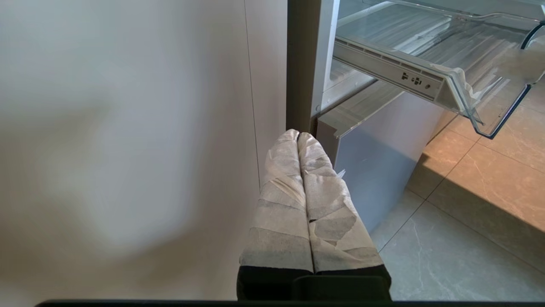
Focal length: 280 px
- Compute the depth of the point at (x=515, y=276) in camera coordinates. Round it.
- 1.03 m.
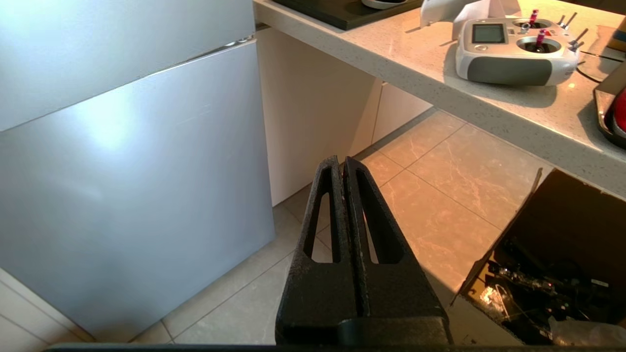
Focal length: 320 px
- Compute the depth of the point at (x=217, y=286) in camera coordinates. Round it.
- 1.10 m.
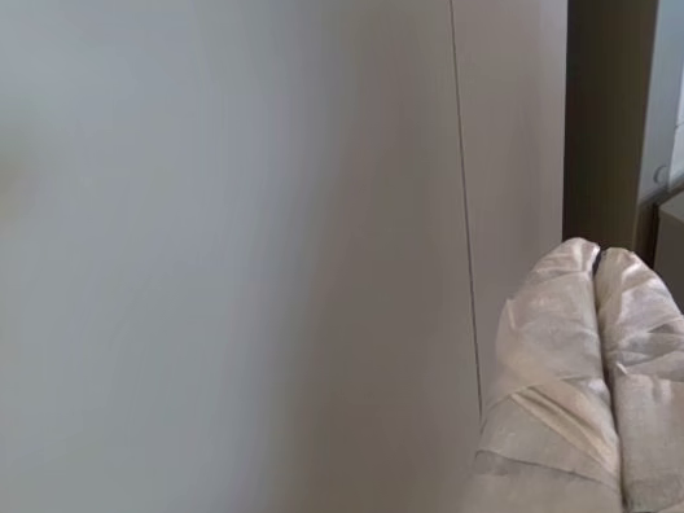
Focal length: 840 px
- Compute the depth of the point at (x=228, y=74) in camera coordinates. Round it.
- 0.29 m.
